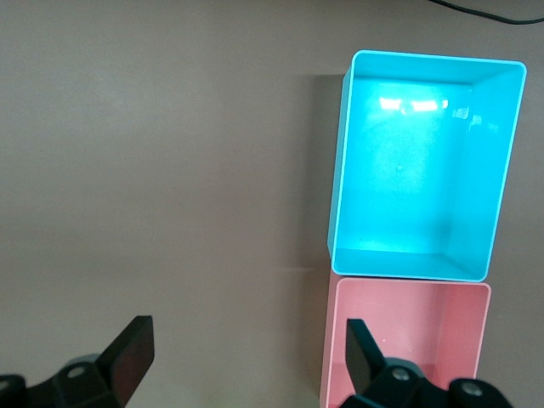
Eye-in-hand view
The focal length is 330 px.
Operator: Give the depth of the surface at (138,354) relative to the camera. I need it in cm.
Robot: About 13.3 cm.
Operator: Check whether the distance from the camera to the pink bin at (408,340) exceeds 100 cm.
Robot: No.
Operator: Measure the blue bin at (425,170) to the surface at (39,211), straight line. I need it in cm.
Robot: About 68.3 cm.
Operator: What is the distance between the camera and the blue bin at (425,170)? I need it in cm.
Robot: About 57.0 cm.
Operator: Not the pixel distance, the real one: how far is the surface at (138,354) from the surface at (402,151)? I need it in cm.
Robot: About 53.4 cm.
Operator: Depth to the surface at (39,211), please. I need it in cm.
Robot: About 57.8 cm.
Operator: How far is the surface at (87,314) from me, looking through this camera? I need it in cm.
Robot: About 61.5 cm.
